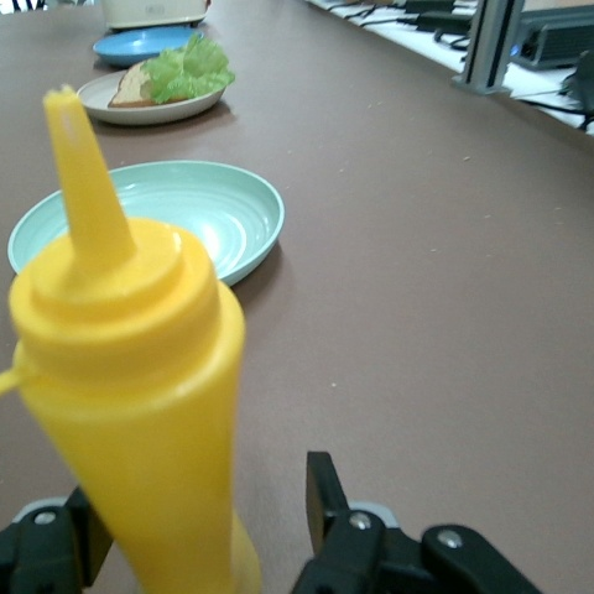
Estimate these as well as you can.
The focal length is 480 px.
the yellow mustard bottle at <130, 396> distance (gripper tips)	9.6 cm
